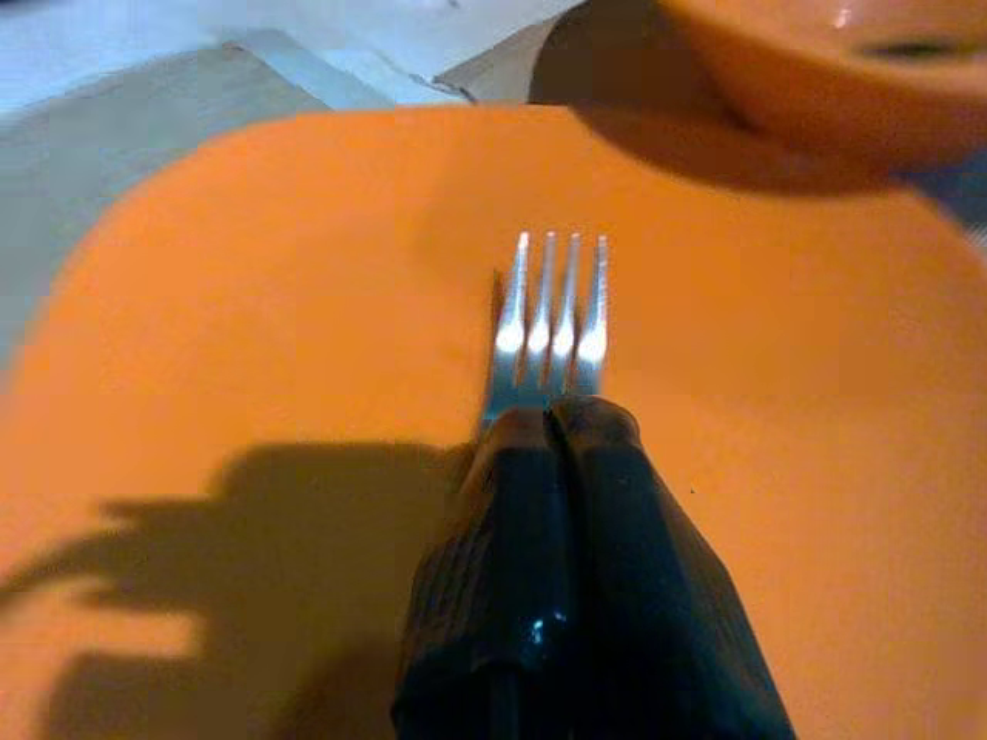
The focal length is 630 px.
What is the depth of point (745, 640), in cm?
6.1
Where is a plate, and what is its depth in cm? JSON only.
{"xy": [244, 384], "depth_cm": 14.3}
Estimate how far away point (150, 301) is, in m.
0.15
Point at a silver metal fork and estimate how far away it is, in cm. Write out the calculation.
Position in the image: (535, 369)
Edge pixels: (498, 324), (604, 342)
Apparent size = sqrt((604 - 498)**2 + (342 - 324)**2) = 108 px
Physical size ~ 2.4 cm
Distance from the camera = focal length * physical size / apparent size = 630 * 2.4 / 108 = 14.0 cm
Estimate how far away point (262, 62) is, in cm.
25.2
